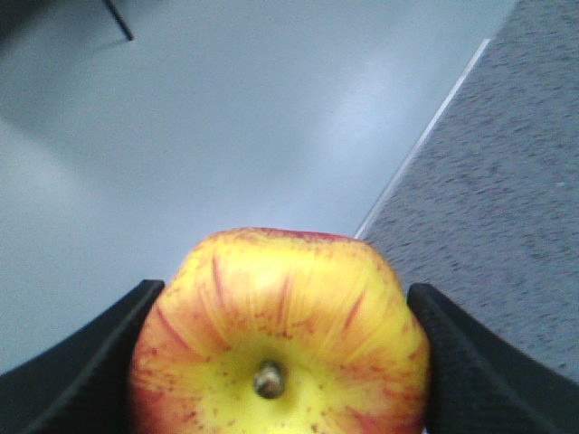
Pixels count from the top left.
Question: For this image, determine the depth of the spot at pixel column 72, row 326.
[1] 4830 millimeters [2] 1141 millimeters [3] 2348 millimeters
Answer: 2

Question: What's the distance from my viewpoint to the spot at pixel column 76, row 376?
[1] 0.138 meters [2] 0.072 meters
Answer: 2

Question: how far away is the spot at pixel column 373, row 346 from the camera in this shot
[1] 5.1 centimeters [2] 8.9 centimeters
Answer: 2

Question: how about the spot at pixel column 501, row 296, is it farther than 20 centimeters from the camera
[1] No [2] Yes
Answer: 2

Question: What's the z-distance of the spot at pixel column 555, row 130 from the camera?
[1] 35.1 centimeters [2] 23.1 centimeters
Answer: 1

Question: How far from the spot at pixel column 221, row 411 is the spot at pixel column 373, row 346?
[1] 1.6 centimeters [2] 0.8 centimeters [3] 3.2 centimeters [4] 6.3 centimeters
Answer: 3

